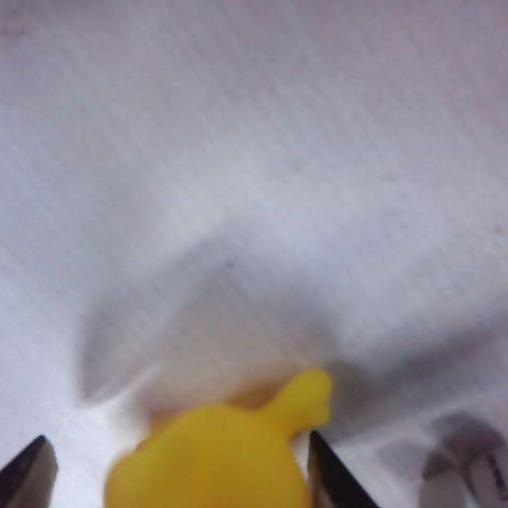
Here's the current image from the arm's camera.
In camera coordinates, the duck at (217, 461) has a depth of 8 cm.
